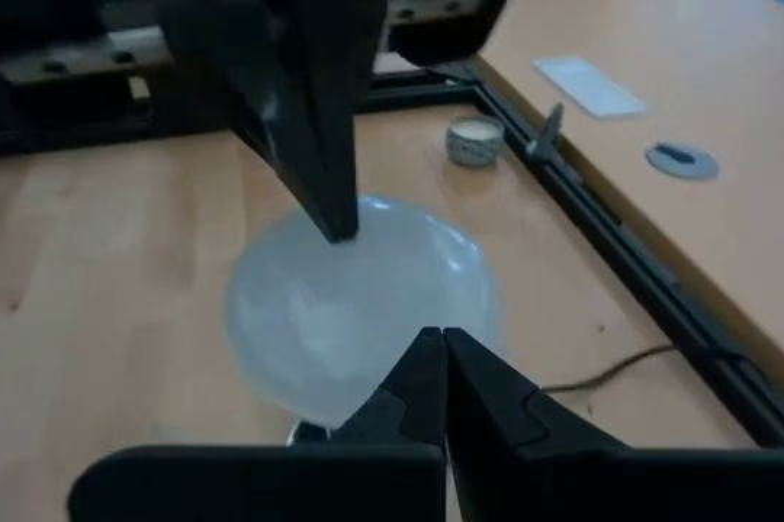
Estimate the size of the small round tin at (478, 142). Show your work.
Actual span ≈ 6.0 cm
Endpoints: (446, 142), (504, 142)
Span in the image = 504 - 446 = 58 px
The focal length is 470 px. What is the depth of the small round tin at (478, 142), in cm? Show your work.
Depth = focal length · actual span / span in the image = 470 · 6.0 / 58 = 48.6 cm
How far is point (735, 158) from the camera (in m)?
0.52
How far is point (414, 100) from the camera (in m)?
0.59
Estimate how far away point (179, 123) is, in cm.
53.4
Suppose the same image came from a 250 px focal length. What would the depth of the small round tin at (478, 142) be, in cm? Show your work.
Depth = focal length · actual span / span in the image = 250 · 6.0 / 58 = 25.9 cm
